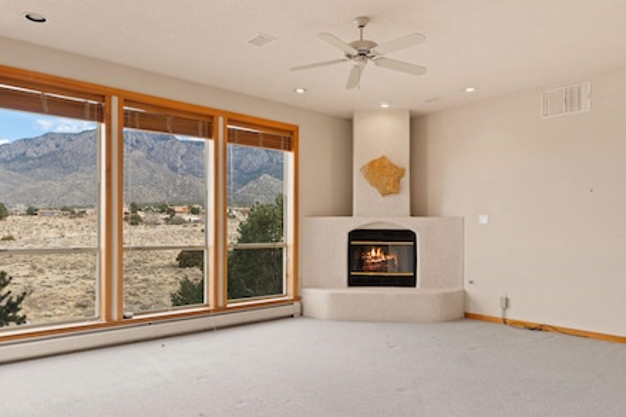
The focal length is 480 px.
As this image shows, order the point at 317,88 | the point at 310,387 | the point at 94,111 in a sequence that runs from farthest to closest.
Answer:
the point at 317,88
the point at 94,111
the point at 310,387

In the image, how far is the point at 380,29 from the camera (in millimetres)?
3972

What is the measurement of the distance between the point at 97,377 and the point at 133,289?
1484 millimetres

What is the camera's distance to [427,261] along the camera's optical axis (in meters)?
6.35

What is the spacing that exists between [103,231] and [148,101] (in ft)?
4.75

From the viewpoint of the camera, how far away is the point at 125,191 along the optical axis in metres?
5.06

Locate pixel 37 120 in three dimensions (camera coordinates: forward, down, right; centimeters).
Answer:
(455, -82, -258)

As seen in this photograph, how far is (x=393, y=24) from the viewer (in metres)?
3.89

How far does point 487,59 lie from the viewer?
465 cm

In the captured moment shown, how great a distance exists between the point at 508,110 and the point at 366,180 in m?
1.97

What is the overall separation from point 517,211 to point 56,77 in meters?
5.16

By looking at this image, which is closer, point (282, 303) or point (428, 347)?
point (428, 347)

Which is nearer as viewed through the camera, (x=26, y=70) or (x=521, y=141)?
(x=26, y=70)

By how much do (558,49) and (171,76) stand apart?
3857 mm

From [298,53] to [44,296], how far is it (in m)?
3.32

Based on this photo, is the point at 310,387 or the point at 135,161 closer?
the point at 310,387

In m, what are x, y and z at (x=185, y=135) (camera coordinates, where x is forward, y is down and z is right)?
(5.50, -0.82, -1.45)

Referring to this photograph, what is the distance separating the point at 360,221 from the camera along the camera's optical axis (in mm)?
6498

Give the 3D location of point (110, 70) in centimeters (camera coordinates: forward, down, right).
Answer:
(489, -138, -203)

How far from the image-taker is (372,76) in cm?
521

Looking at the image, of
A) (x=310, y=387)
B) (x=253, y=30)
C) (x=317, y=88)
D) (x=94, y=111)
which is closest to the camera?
(x=310, y=387)

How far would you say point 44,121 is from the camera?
15.0 feet

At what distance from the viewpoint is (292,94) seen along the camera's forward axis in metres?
5.94
